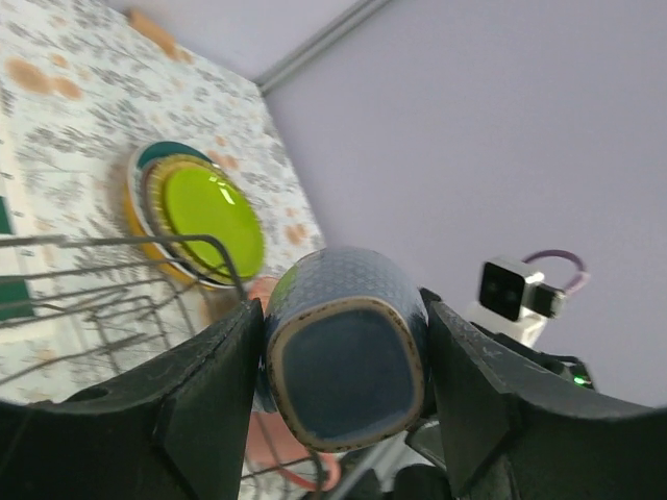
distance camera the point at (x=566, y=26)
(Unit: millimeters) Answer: 723 mm
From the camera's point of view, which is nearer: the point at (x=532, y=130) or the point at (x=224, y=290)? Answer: the point at (x=224, y=290)
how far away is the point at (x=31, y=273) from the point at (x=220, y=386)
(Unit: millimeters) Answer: 364 mm
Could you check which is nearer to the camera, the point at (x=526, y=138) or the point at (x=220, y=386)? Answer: the point at (x=220, y=386)
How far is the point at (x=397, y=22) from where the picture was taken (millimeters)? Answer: 845 mm
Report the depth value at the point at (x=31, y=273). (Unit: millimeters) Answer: 380 mm
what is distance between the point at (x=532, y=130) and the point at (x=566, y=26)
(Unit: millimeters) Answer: 175 mm
